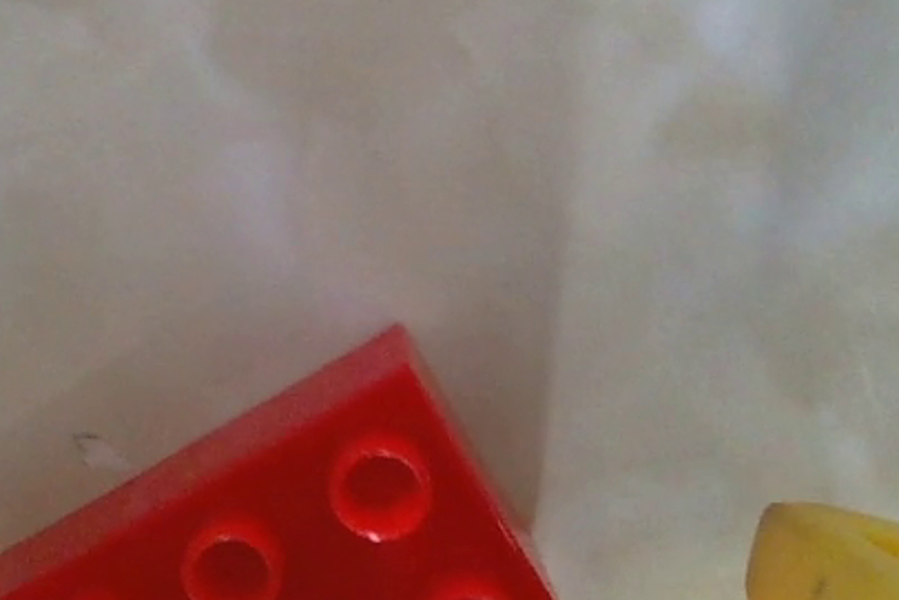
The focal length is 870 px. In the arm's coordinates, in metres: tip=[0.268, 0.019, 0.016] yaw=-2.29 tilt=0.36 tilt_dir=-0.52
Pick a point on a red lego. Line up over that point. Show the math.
Red lego: pixel (244, 576)
Spot straight below the gripper: (327, 548)
Error right in the picture ≈ -0.007 m
Error up in the picture ≈ 0.003 m
Picture right, in the arm's axes = (cos(yaw), sin(yaw)) = (cos(-2.29), sin(-2.29)) = (-0.659, -0.752)
Picture up, in the arm's axes = (-sin(yaw), cos(yaw)) = (0.752, -0.659)
Move = error right · picture right + error up · picture up = -0.007 · (-0.659, -0.752) + 0.003 · (0.752, -0.659) = (0.007, 0.003) m
Target = tip + move = (0.268, 0.019) + (0.007, 0.003) = (0.275, 0.022) m
Length of the move = √(0.007² + 0.003²) = 0.008 m
Already lined up (within 0.02 m)? 0.008 < 0.02, so yes
